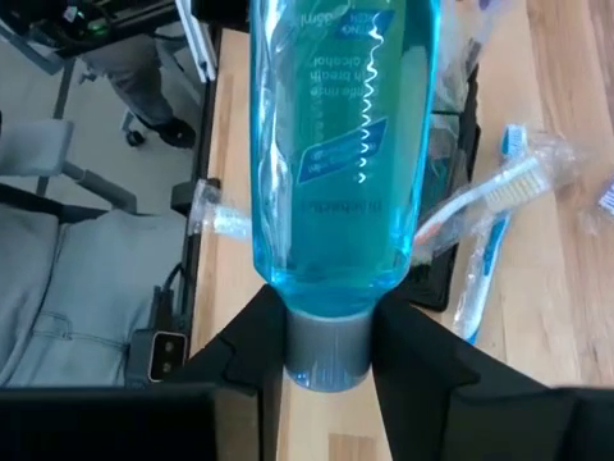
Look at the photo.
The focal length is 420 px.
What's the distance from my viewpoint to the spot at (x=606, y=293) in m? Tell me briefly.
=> The spot at (x=606, y=293) appears at a camera distance of 0.294m.
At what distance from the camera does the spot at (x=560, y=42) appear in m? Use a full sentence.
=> The range from the camera to the spot at (x=560, y=42) is 0.355m.
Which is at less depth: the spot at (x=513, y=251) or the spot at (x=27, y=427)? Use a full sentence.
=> Comparing the spot at (x=513, y=251) with the spot at (x=27, y=427), the nearer to the camera is the spot at (x=27, y=427).
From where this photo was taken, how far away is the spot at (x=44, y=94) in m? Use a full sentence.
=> Along the camera's viewing axis, the spot at (x=44, y=94) is 2.021m out.
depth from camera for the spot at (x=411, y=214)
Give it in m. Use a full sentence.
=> From where the picture was taken, the spot at (x=411, y=214) is about 0.083m away.
